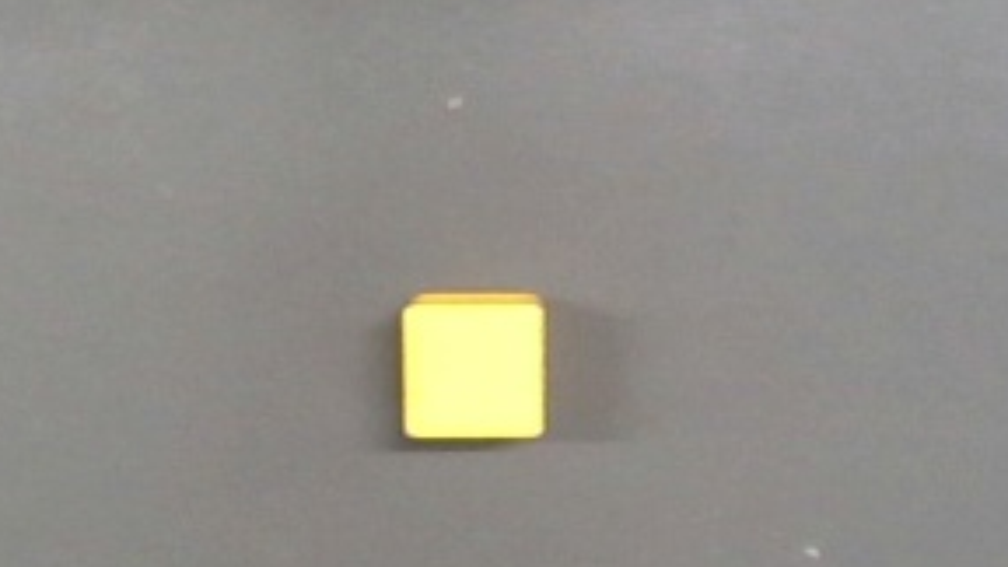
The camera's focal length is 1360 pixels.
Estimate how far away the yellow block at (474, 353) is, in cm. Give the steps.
Physical span ≈ 5.5 cm
Opposite edges: (474, 295), (474, 439)
Span in the image = 439 - 295 = 144 px
Distance = focal length * physical span / span in the image = 1360 * 5.5 / 144 = 51.9 cm
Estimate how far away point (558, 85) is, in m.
0.535
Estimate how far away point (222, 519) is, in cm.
57.0
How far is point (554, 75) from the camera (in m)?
0.534
